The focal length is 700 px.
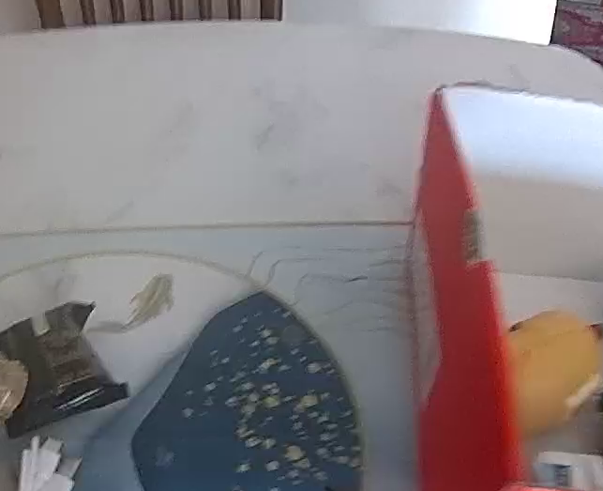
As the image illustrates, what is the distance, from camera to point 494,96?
0.324 m

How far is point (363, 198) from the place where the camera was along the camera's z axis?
0.438m

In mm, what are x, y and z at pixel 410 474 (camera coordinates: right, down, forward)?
(50, 98, 294)

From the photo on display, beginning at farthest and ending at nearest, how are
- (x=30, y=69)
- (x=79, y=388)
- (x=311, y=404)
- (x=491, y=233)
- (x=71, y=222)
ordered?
(x=30, y=69)
(x=71, y=222)
(x=491, y=233)
(x=311, y=404)
(x=79, y=388)

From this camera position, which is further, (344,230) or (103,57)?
(103,57)

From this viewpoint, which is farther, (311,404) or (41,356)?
(311,404)

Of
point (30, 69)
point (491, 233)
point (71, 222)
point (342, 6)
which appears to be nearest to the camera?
point (491, 233)

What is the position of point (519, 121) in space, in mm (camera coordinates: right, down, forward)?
(109, -62, 332)

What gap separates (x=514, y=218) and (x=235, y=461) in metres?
0.195

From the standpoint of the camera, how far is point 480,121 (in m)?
0.333

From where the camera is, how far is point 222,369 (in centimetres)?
33.1

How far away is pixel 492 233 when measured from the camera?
0.375 meters

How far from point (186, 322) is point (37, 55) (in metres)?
0.356

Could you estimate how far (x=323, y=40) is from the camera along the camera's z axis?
0.608m

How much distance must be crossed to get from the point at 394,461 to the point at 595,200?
7.04 inches

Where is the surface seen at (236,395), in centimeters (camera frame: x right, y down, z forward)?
(-2.9, 6.9, 32.0)

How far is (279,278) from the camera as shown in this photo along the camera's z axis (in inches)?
15.01

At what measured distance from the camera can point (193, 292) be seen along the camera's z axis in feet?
1.212

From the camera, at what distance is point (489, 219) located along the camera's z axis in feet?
1.213

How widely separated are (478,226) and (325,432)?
0.118 m

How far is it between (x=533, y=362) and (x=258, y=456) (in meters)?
0.125

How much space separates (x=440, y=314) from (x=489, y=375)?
0.278ft

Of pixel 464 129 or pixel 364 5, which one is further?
pixel 364 5
